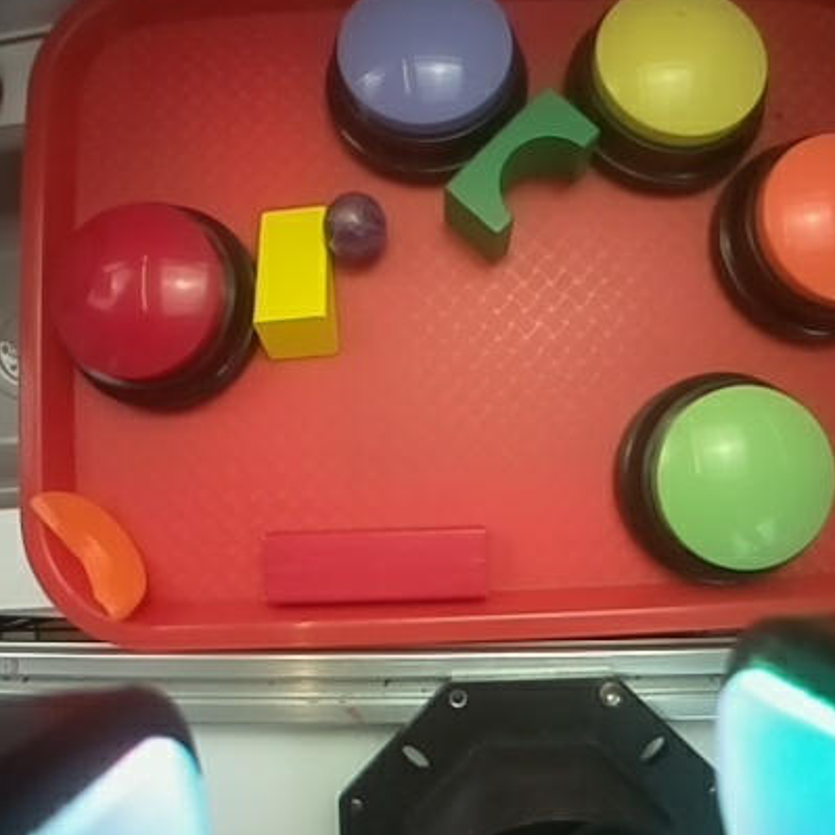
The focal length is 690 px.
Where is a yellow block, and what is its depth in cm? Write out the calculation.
Location: (296, 281)
Edges: (285, 210), (299, 358)
Apparent span = √((299 - 285)² + (358 - 210)²) = 149 px
Actual span ≈ 6.2 cm
Depth = focal length × actual span / apparent span = 690 × 6.2 / 149 = 28.7 cm
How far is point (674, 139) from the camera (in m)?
0.27
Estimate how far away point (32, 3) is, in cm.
29.0
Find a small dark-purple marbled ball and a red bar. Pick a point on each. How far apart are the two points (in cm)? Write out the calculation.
Small dark-purple marbled ball: pixel (354, 227), depth ≈ 27.5 cm
Red bar: pixel (375, 566), depth ≈ 28.0 cm
Offset in the image plane ≈ 13.6 cm
Depth offset = 28.0 - 27.5 = 0.5 cm
Distance = √(offset in the image plane² + depth offset²) = √(13.6² + 0.5²) = 13.6 cm
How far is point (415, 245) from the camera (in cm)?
29.6
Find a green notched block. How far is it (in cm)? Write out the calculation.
Location: (517, 168)
Edges: (460, 233), (579, 109)
Apparent span = √((579 - 460)² + (233 - 109)²) = 172 px
Actual span ≈ 6.7 cm
Depth = focal length × actual span / apparent span = 690 × 6.7 / 172 = 26.9 cm
